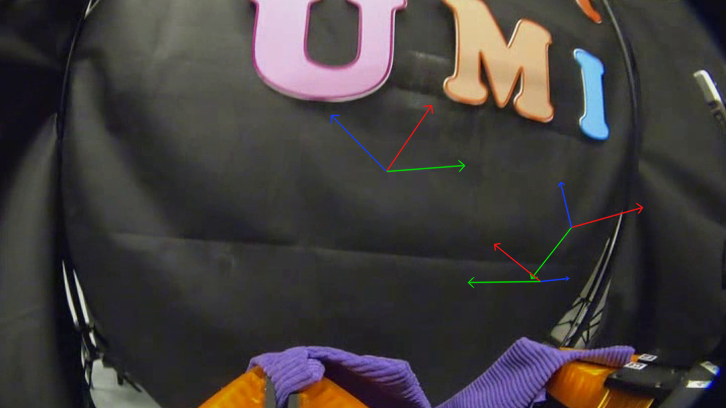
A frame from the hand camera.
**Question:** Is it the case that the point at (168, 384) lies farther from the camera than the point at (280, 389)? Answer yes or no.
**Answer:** yes

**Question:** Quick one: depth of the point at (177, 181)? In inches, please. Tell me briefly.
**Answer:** 17 inches.

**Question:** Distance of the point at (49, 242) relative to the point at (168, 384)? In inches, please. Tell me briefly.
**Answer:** Around 17 inches, point to point.

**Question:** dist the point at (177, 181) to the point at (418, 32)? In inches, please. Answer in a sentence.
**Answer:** I get 21 inches.

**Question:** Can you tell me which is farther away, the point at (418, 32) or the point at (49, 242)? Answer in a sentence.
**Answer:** The point at (418, 32), it's more distant.

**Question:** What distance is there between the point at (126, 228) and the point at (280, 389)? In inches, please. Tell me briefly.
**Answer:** 18 inches or so.

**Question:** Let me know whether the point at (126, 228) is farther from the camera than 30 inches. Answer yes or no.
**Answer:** no

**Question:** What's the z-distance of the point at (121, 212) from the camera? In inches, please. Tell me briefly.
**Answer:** Estimated at 16 inches.

